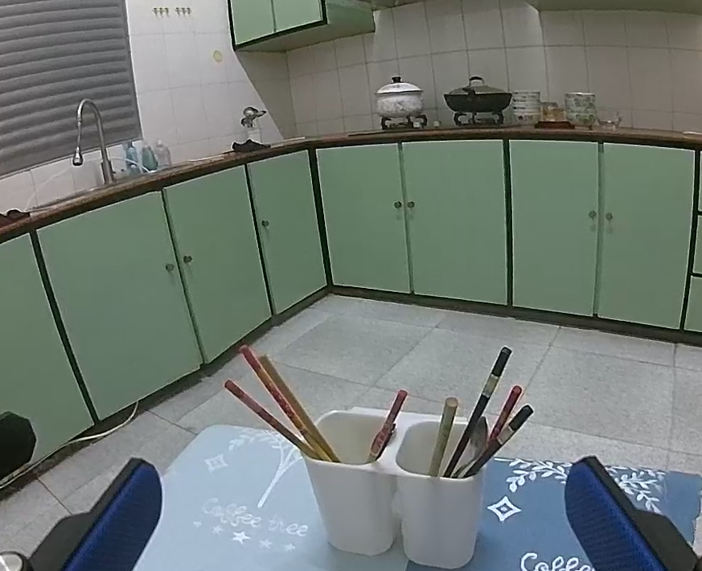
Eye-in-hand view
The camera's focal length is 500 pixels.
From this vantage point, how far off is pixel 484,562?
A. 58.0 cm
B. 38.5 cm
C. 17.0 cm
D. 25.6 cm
B. 38.5 cm

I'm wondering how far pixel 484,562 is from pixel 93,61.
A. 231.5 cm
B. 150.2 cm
A. 231.5 cm

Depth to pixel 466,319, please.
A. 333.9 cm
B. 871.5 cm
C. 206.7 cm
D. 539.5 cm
C. 206.7 cm

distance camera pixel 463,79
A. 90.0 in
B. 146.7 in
A. 90.0 in

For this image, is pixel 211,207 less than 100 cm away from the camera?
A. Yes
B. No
B. No

